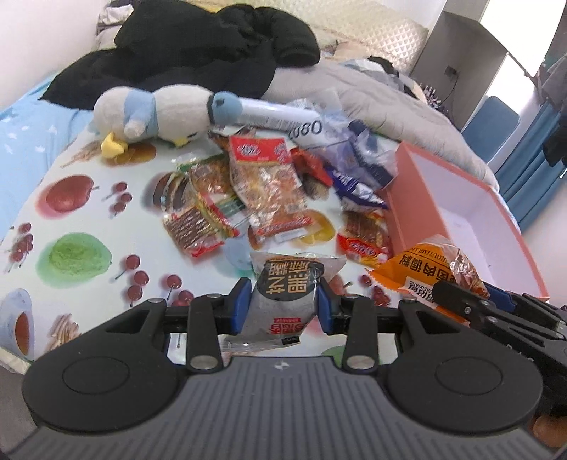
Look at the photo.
[request] Looking at this photo, what's the depth of the white tube seen at (x=280, y=114)? Use meters. No need to be exact. Answer in a sentence.
[reply] The distance between the camera and the white tube seen at (x=280, y=114) comes out to 0.54 m.
[request] How far from the fruit-print cloth seen at (x=77, y=226) is the white tube seen at (x=280, y=114)? Use meters. No need to be exact. Answer in a sentence.
[reply] The white tube seen at (x=280, y=114) and the fruit-print cloth seen at (x=77, y=226) are 0.44 m apart.
[request] Estimate depth: the grey-and-black snack packet seen at (x=283, y=294). Use meters. No need to be exact. Answer in a sentence.
[reply] The distance between the lens and the grey-and-black snack packet seen at (x=283, y=294) is 0.13 m.
[request] At what distance from the camera does the plush penguin seen at (x=151, y=116) appear? Use meters. No need to be exact. Answer in a sentence.
[reply] The picture puts the plush penguin seen at (x=151, y=116) at a depth of 0.36 m.
[request] Please determine whether the fruit-print cloth seen at (x=77, y=226) is closer to the camera than point (x=146, y=28). True or false?
[reply] True.
[request] What depth would a depth sensor at the camera report for point (x=484, y=148)? Use meters. No need to be exact. Answer in a sentence.
[reply] Along the camera's viewing axis, point (x=484, y=148) is 1.38 m out.
